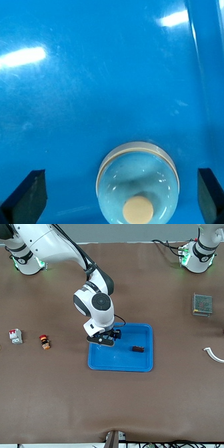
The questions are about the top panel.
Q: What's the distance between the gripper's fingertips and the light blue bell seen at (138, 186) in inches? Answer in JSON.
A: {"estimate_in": 0.8}
